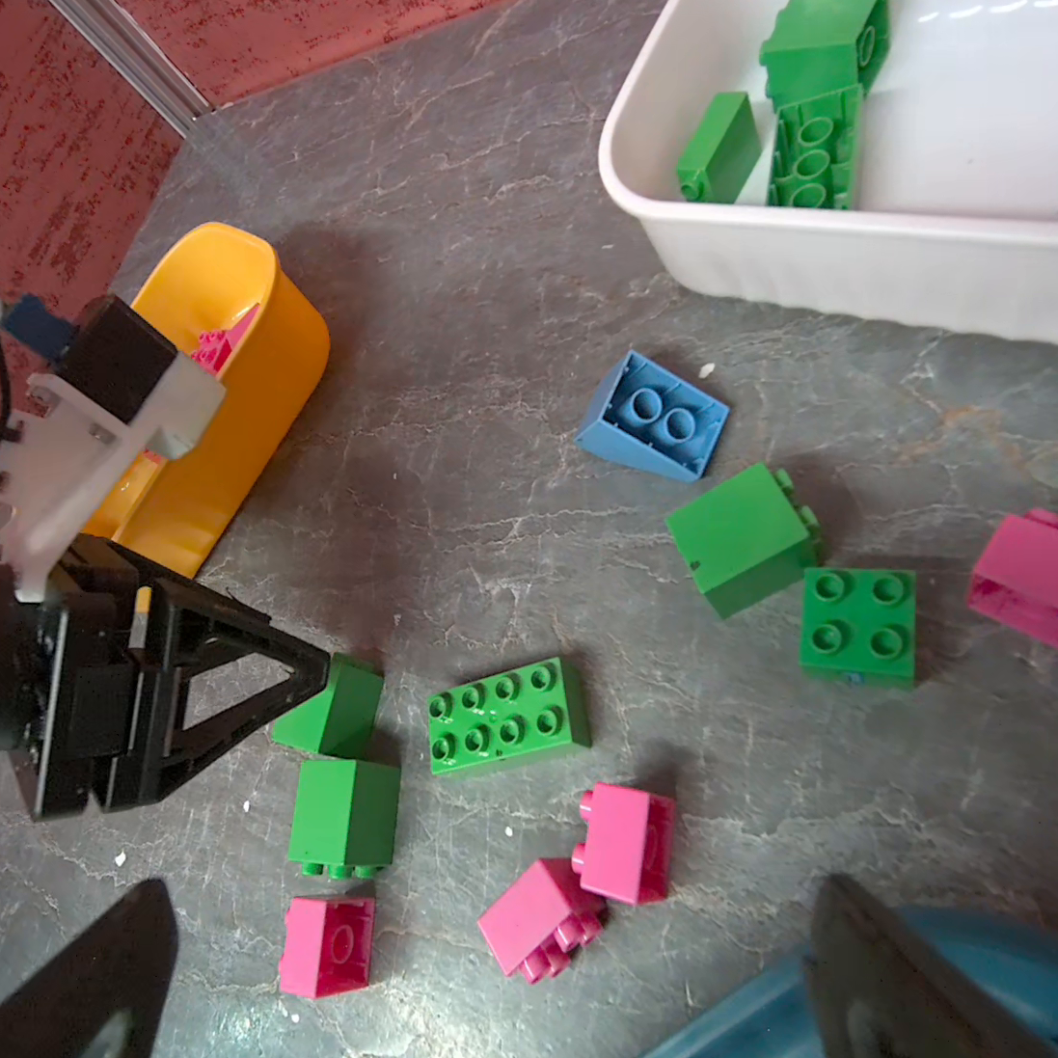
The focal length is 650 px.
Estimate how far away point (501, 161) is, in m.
0.412
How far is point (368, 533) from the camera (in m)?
0.360
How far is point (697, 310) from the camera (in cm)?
29.9
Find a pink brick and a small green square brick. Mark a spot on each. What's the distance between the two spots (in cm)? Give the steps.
Pink brick: pixel (1055, 584), depth ≈ 17.3 cm
Small green square brick: pixel (746, 540), depth ≈ 22.0 cm
Gap in the image plane ≈ 6.5 cm
Depth gap = 22.0 - 17.3 = 4.7 cm
Straight-line distance = √(gap in the image plane² + depth gap²) = √(6.5² + 4.7²) = 8.0 cm
